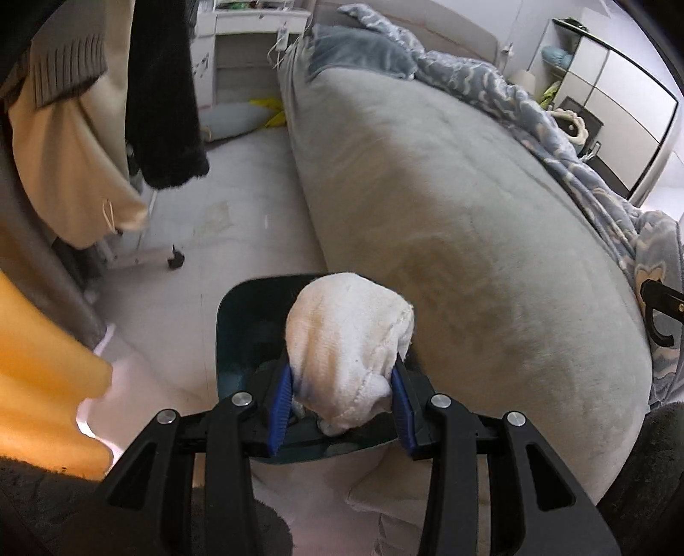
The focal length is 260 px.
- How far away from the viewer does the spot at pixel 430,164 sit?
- Around 0.314 m.
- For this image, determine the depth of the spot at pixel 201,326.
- About 0.545 m from the camera.
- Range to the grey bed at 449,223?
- It's 0.270 m away.
